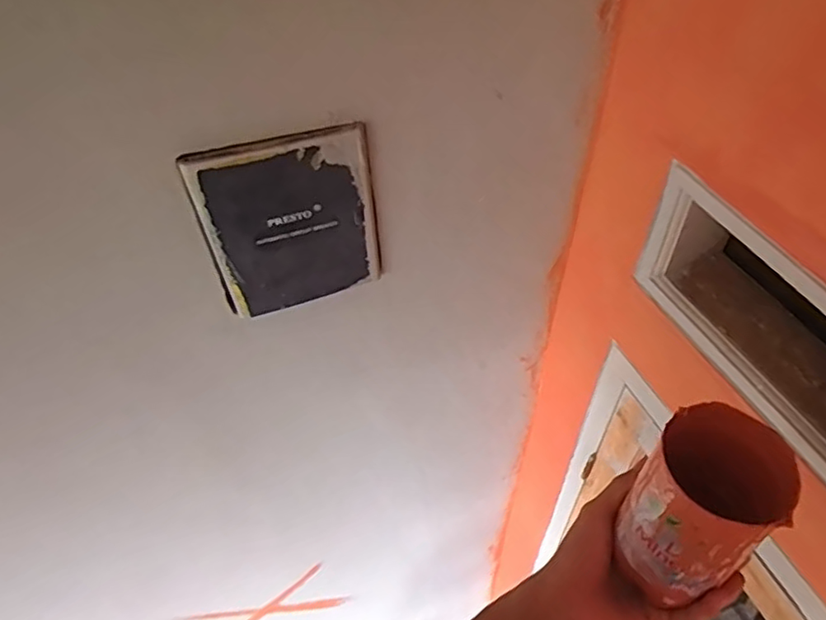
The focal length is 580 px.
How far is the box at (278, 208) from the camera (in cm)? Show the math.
Edges: (199, 227), (374, 194)
Real size ≈ 16.3 cm
Apparent size = √((374 - 199)² + (227 - 194)²) = 178 px
Depth = focal length · real size / apparent size = 580 · 16.3 / 178 = 53.1 cm
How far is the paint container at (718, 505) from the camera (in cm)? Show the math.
Edges: (622, 571), (779, 434)
Real size ≈ 14.0 cm
Apparent size = √((779 - 622)² + (571 - 434)²) = 208 px
Depth = focal length · real size / apparent size = 580 · 14.0 / 208 = 39.0 cm
